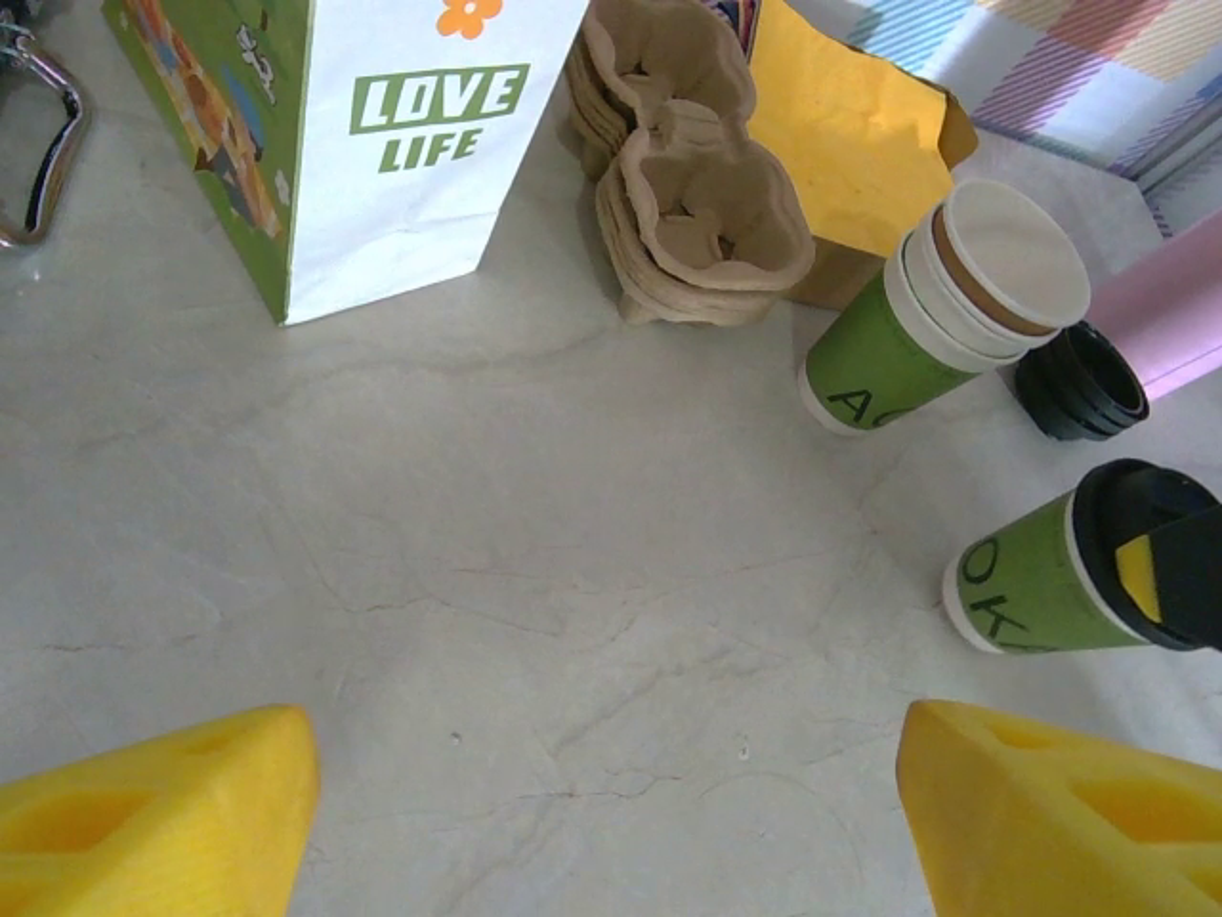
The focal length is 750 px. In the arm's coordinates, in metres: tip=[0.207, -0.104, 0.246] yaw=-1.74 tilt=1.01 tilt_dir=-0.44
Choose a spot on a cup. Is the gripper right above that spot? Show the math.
Cup: at (1037, 587)
Where the gripper would land: (363, 828)
Offset right in the image ≈ 0.289 m
Offset up in the image ≈ 0.103 m
Image right, in the arm's axes = (cos(yaw), sin(yaw)) = (cos(-1.74), sin(-1.74)) = (-0.168, -0.986)
Image up, in the arm's axes = (-sin(yaw), cos(yaw)) = (0.986, -0.168)
Move = offset right · image right + offset up · image up = 0.289 · (-0.168, -0.986) + 0.103 · (0.986, -0.168) = (0.053, -0.302) m
New position = tip + move = (0.207, -0.104) + (0.053, -0.302) = (0.260, -0.406) m
Length of the move = √(0.053² + (-0.302)²) = 0.307 m
Lined up (within 0.02 m)? 0.307 ≥ 0.02, so no
